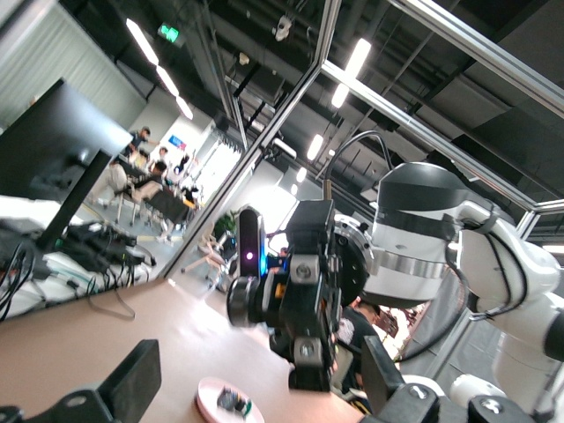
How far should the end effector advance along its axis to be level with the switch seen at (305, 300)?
Looks like 7.9 cm.
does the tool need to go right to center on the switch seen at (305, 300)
yes
